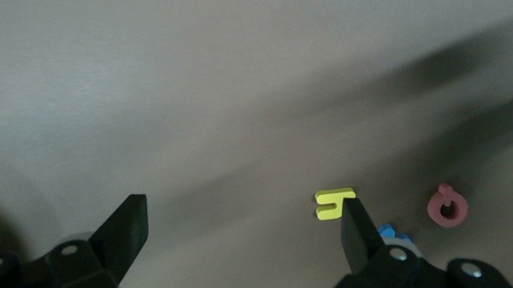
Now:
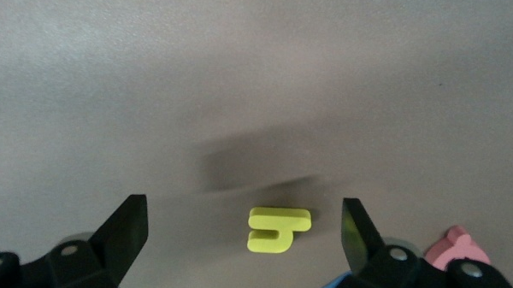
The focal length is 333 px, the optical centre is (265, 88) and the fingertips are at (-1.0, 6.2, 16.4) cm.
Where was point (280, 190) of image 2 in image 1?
[328, 177]
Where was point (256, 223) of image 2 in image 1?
[322, 200]
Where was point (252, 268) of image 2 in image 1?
[319, 232]
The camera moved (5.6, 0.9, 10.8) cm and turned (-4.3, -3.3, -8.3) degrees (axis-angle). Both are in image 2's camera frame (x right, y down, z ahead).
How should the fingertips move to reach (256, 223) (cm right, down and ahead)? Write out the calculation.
Same point in image 1: (322, 200)
Lens distortion: small
Without the rotation = (322, 200) rotated by (4.3, 3.3, 8.3) degrees = (325, 182)
Parallax in x = 325 − 256 = 69 px
Pixels from centre = 325 − 265 = 60 px
Depth = (focal length × move right − pixels from centre × move ahead) / parallax = (333 × 5.6 − 60 × 10.8) / 69 = (1864.8 − 648) / 69 = 1216.8 / 69 = 17.6 cm
Right of the camera = (x − centre x) × depth / focal length = (256 − 265) × 17.6 / 333 = -0.5 cm
Down from the camera = (y − centre y) × depth / focal length = (223 − 88) × 17.6 / 333 = 7.1 cm
From the fingertips = (right, down, depth) − fingertips = (-0.5, 7.1, 17.6) − (-1.0, 6.2, 16.4) = (0.5, 0.9, 1.2) cm
Between the fingers? maybe
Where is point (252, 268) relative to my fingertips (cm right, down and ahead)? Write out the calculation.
Same point in image 1: (319, 232)
Lens distortion: small
Without the rotation = (319, 232) rotated by (4.3, 3.3, 8.3) degrees = (318, 212)
Parallax in x = 318 − 252 = 66 px
Pixels from centre = 318 − 265 = 53 px
Depth = (focal length × move right − pixels from centre × move ahead) / parallax = (333 × 5.6 − 53 × 10.8) / 66 = (1864.8 − 572.4) / 66 = 1292.4 / 66 = 19.6 cm
Right of the camera ≈ -0.8 cm
Down from the camera ≈ 10.8 cm
From the fingertips = (right, down, depth) − fingertips = (-0.8, 10.8, 19.6) − (-1.0, 6.2, 16.4) = (0.2, 4.6, 3.2) cm
Between the fingers? no
